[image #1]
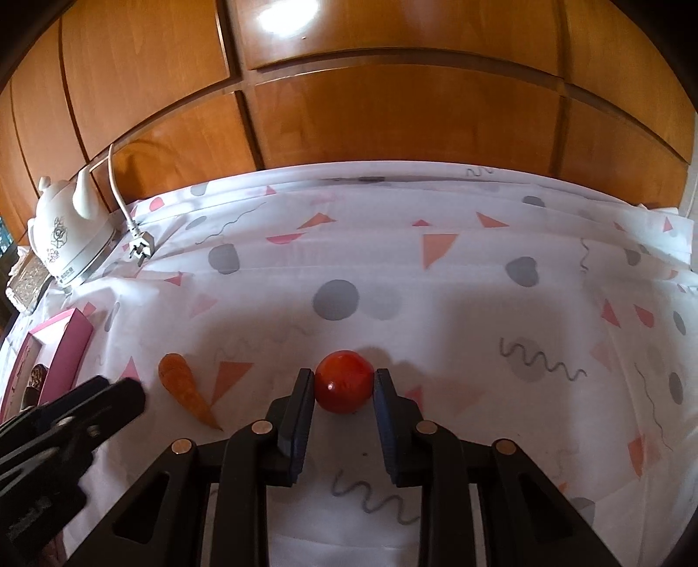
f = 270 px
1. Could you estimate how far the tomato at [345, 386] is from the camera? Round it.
11 centimetres
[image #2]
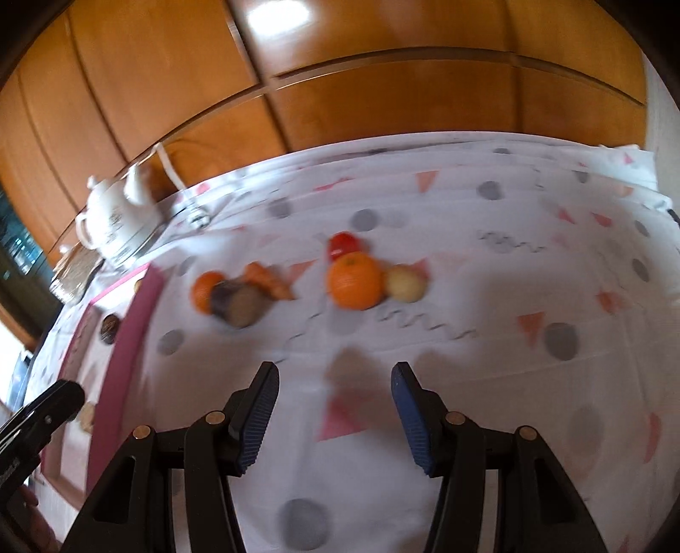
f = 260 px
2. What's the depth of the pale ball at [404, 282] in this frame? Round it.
17 centimetres
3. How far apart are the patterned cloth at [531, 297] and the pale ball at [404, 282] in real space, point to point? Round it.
10 centimetres
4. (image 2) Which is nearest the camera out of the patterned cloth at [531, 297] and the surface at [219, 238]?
the patterned cloth at [531, 297]
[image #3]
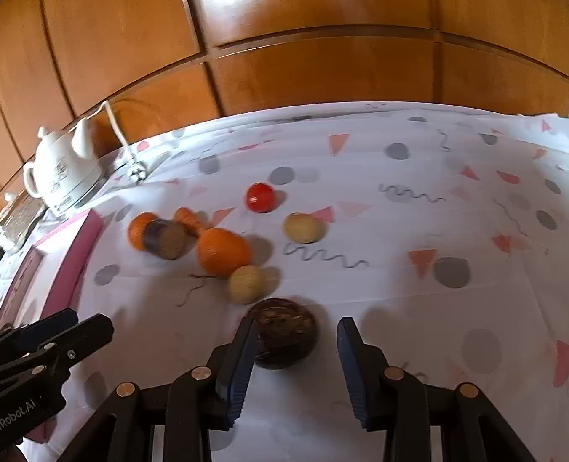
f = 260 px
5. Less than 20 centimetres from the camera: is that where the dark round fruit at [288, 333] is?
yes
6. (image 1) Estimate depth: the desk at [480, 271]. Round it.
17 centimetres
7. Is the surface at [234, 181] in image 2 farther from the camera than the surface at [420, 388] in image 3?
yes
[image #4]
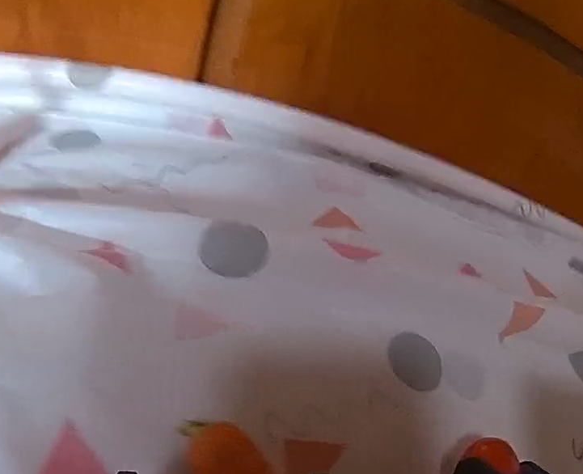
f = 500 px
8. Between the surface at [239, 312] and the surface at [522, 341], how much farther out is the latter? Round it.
5 centimetres
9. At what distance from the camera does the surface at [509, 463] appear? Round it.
16 centimetres
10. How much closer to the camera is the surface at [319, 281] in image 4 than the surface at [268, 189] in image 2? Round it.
12 centimetres
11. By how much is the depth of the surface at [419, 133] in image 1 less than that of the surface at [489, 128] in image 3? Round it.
6 centimetres
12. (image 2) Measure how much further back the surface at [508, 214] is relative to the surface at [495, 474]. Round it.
11 centimetres
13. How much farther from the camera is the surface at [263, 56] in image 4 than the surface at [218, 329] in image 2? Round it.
14 centimetres
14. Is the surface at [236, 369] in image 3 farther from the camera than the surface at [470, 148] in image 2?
no
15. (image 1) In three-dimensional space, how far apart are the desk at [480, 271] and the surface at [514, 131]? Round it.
21 centimetres
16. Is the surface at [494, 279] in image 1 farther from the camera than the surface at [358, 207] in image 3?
no
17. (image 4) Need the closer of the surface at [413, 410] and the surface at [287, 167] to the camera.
the surface at [413, 410]
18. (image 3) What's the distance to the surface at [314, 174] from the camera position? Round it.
28 centimetres
